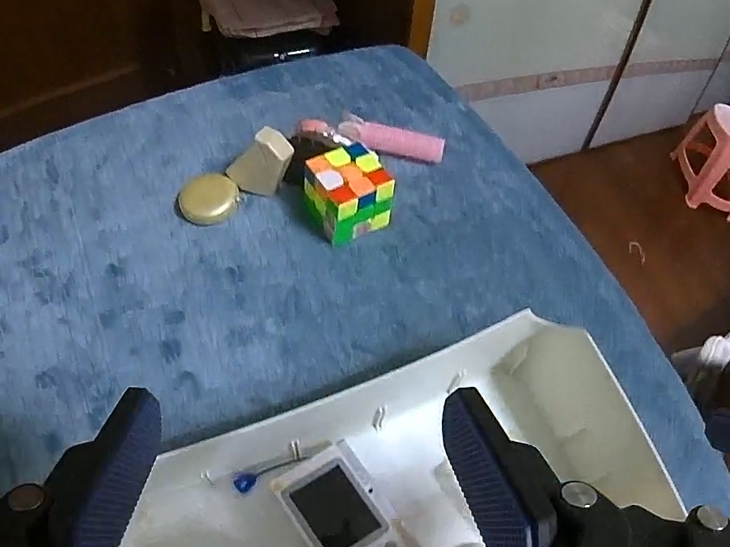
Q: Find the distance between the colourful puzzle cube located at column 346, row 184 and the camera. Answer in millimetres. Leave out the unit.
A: 365
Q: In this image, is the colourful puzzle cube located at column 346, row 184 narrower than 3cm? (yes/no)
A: No.
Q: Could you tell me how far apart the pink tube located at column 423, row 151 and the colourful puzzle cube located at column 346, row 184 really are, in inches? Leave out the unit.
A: 4.6
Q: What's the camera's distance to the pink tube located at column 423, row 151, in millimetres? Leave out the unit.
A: 437
